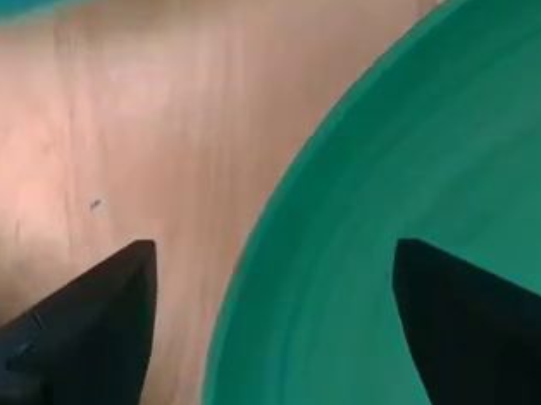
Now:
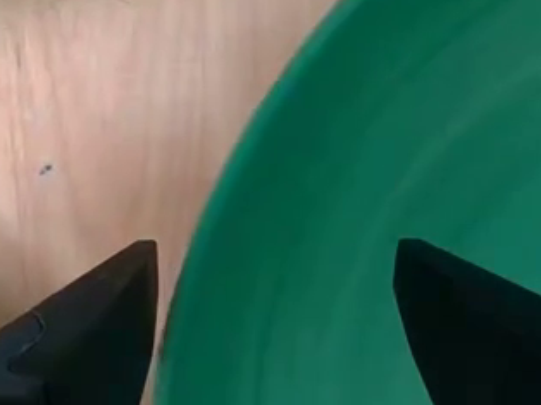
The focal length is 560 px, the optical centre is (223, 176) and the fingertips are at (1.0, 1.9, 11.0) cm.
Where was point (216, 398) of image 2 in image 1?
[245, 397]
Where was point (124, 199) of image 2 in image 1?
[165, 226]
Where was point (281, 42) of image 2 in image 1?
[299, 93]
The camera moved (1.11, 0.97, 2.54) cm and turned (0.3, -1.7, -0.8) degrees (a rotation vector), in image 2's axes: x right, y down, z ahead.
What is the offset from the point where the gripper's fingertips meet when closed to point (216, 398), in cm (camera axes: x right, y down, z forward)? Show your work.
Same point in image 1: (245, 397)
Lens distortion: small
With the camera's turn undone = (245, 397) rotated by (-0.3, 1.7, 0.8) degrees = (259, 401)
Parallax in x = 259 - 216 = 43 px
Pixels from centre = 259 - 223 = 36 px
Depth = (focal length * move right - pixels from centre * move ahead) / parallax = (560 * 1.11 - 36 * 2.54) / 43 = (621.6 - 91.44) / 43 = 530.16 / 43 = 12.3 cm
Right of the camera = (x - centre x) * depth / focal length = (216 - 223) * 12.3 / 560 = -0.2 cm
Down from the camera = (y - centre y) * depth / focal length = (398 - 176) * 12.3 / 560 = 4.9 cm
Offset = (right, down, depth) - fingertips = (-0.2, 4.9, 12.3) - (1.0, 1.9, 11.0) = (-1.2, 3.0, 1.3) cm
Between the fingers? no
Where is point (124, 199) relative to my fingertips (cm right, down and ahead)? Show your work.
Same point in image 1: (165, 226)
Lens distortion: small
With the camera's turn undone = (165, 226) rotated by (-0.3, 1.7, 0.8) degrees = (181, 228)
Parallax in x = 181 - 124 = 57 px
Pixels from centre = 181 - 223 = -42 px
Depth = (focal length * move right - pixels from centre * move ahead) / parallax = (560 * 1.11 - (-42) * 2.54) / 57 = (621.6 - (-106.68)) / 57 = 728.28 / 57 = 12.8 cm
Right of the camera = (x - centre x) * depth / focal length = (124 - 223) * 12.8 / 560 = -2.3 cm
Down from the camera = (y - centre y) * depth / focal length = (199 - 176) * 12.8 / 560 = 0.5 cm
Offset = (right, down, depth) - fingertips = (-2.3, 0.5, 12.8) - (1.0, 1.9, 11.0) = (-3.3, -1.4, 1.8) cm
Between the fingers? no
